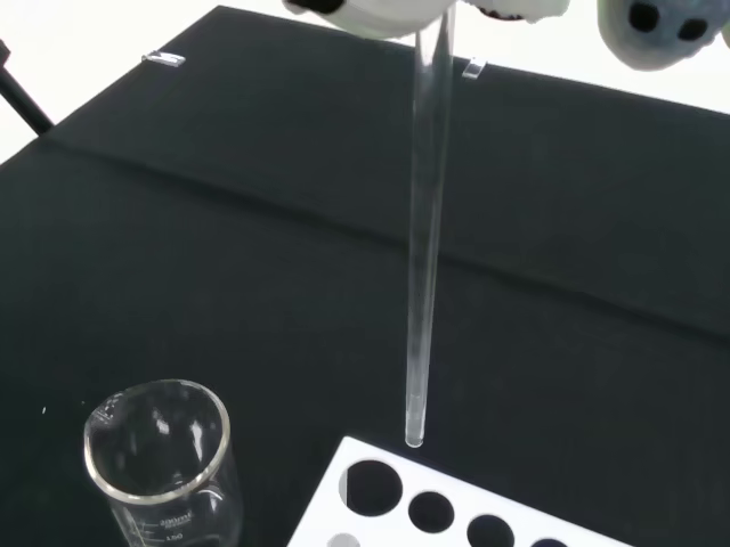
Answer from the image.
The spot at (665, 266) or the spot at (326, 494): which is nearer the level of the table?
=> It's the spot at (665, 266).
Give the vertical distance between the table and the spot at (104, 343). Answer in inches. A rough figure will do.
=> Its height is 0 inches.
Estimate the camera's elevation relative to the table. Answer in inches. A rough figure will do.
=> It's 16 inches up.
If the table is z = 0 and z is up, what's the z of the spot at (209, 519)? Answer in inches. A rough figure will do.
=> It's 2 inches up.
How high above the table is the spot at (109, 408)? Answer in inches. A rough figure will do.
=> It's 4 inches up.
